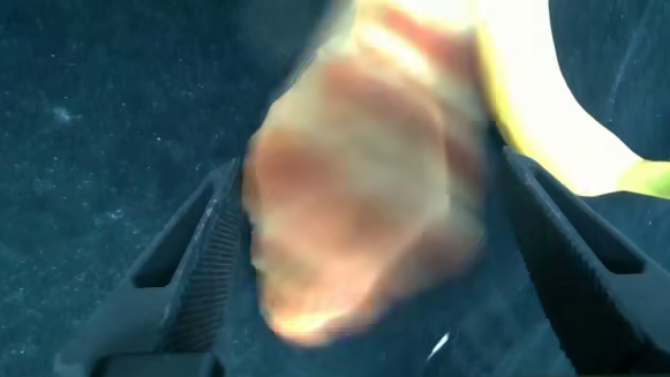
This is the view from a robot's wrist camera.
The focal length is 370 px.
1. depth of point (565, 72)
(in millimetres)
227mm
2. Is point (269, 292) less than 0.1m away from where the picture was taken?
no
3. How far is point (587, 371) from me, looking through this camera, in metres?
0.077m
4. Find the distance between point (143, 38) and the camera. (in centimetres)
12.6cm
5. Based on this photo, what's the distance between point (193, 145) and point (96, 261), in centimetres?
5.1cm
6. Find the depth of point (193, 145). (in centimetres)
13.8cm
